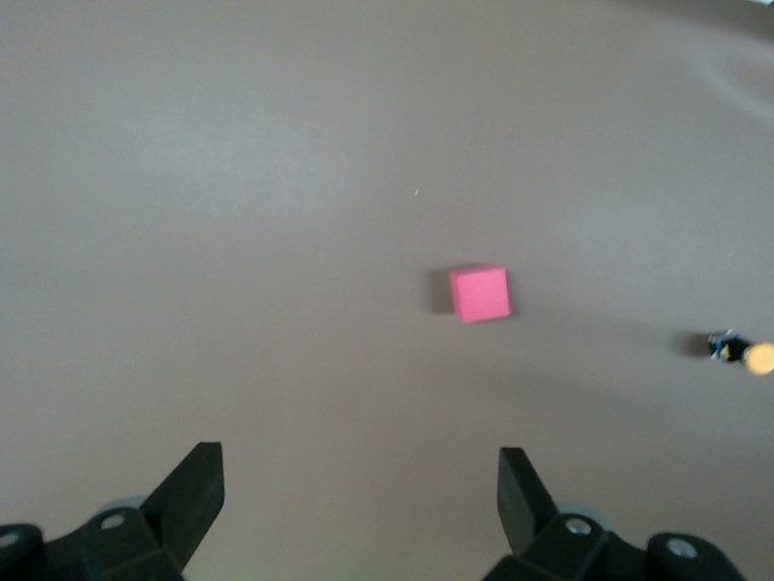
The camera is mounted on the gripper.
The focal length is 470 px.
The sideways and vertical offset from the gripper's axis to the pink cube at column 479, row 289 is 5 in to the right and 1 in up.
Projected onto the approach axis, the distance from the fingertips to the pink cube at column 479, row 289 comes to 16 in.
